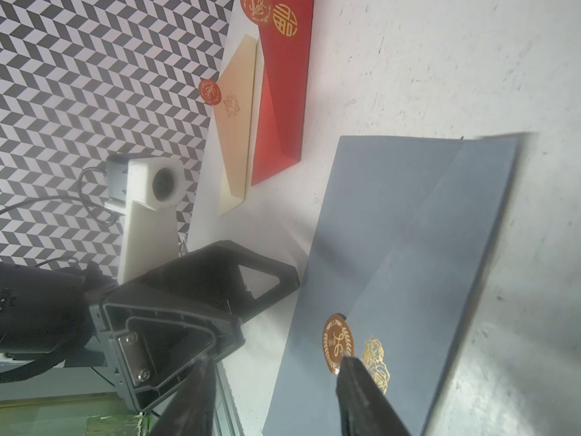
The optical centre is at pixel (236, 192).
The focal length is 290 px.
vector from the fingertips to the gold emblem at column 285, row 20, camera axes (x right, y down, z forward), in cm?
(1.9, -18.8, 13.6)

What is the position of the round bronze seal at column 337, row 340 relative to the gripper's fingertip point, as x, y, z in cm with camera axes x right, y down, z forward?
(4.1, 2.0, 6.6)

